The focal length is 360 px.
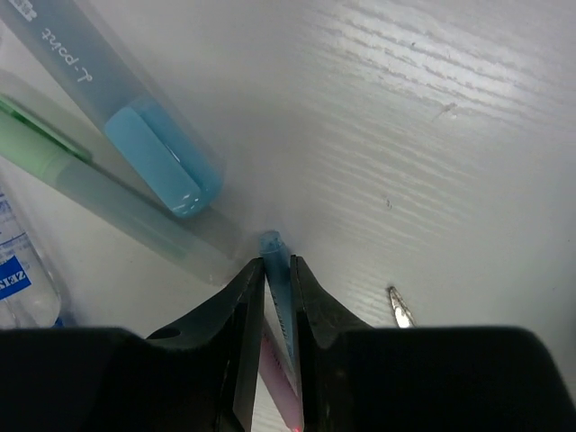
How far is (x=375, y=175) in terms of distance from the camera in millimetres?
144

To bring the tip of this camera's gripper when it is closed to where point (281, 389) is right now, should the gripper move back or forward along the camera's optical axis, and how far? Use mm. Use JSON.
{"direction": "forward", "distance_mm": 26}

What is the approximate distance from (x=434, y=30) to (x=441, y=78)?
17mm

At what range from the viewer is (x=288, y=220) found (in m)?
0.151

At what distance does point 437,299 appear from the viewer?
161mm

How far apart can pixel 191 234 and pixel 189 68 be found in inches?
2.49

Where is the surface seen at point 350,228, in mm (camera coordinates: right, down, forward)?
(26, 4, 151)

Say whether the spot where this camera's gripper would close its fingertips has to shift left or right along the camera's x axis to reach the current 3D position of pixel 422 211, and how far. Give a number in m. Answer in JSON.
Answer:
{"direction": "right", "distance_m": 0.061}

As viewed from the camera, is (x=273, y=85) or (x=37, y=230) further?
(x=37, y=230)

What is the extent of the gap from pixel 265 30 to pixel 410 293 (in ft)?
0.409

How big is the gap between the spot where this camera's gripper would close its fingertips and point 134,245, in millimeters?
64

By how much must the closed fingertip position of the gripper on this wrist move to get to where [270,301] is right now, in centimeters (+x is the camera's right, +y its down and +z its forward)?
(-0.4, 1.8, 1.2)

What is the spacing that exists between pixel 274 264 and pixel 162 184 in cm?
5.3

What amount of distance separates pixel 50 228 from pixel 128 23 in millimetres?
92

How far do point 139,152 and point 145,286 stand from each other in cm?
6.7

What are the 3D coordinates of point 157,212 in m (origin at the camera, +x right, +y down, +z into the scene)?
(-0.051, -0.002, 0.137)

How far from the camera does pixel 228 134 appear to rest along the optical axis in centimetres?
14.0

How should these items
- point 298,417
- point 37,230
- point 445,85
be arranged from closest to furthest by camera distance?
point 445,85, point 37,230, point 298,417

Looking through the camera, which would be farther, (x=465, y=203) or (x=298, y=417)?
(x=298, y=417)

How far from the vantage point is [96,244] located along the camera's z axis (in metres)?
0.157

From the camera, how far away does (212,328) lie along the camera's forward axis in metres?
0.077

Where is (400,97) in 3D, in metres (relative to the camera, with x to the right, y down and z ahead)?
(0.042, -0.046, 0.134)

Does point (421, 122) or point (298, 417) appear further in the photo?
point (298, 417)

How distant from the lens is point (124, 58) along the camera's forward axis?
132 mm

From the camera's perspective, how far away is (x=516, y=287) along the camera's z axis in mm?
158

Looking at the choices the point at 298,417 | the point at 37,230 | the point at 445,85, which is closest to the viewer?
the point at 445,85

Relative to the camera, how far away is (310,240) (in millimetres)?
154
